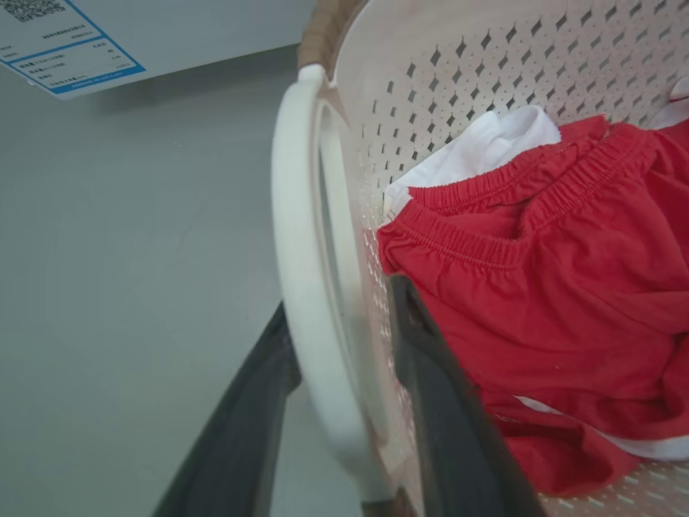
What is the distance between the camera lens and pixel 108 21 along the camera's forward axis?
21.0cm

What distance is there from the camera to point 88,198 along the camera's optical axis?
0.845ft

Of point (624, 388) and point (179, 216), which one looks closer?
point (624, 388)

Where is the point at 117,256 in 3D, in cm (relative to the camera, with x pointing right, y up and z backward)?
(-16.1, 0.1, -24.7)

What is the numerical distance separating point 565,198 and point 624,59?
0.08 meters

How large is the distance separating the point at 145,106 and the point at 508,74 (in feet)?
0.84

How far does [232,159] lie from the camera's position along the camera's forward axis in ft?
0.85

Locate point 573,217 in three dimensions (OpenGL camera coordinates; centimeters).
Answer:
(10.2, 1.8, -15.4)

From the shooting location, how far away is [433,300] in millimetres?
151

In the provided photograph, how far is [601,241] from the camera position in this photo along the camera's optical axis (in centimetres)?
14.8

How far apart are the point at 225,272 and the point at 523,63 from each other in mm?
207

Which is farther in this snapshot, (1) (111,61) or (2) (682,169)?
(1) (111,61)

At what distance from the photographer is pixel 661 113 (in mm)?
192

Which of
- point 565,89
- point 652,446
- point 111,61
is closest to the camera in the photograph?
point 652,446

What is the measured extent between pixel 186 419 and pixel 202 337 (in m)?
0.05

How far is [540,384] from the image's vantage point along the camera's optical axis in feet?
0.48

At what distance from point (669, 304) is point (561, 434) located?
7.3 centimetres

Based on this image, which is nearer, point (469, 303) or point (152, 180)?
point (469, 303)

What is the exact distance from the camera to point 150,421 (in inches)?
8.54

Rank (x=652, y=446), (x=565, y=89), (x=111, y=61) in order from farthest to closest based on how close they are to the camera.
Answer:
(x=111, y=61)
(x=565, y=89)
(x=652, y=446)

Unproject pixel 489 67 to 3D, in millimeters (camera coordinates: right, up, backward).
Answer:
(67, 88, -162)

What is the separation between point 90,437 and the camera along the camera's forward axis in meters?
0.22

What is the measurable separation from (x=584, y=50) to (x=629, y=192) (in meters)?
0.07
